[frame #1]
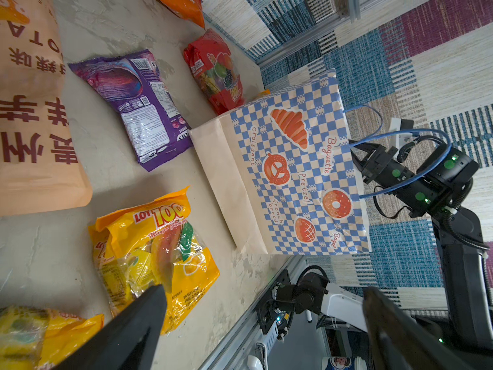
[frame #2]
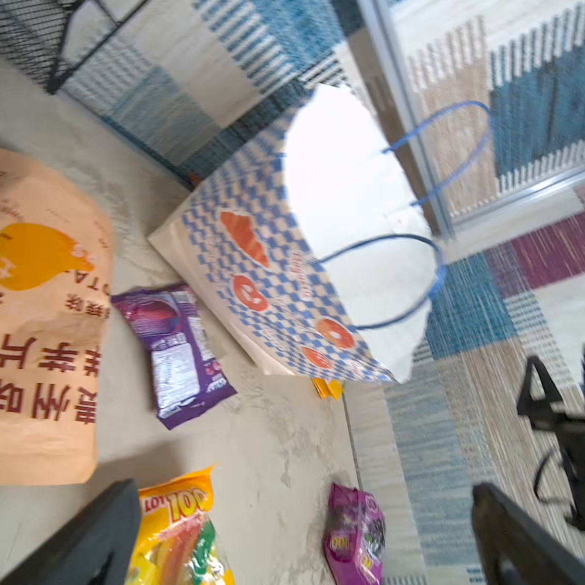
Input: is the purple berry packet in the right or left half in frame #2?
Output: Left
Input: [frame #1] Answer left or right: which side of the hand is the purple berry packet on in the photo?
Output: Left
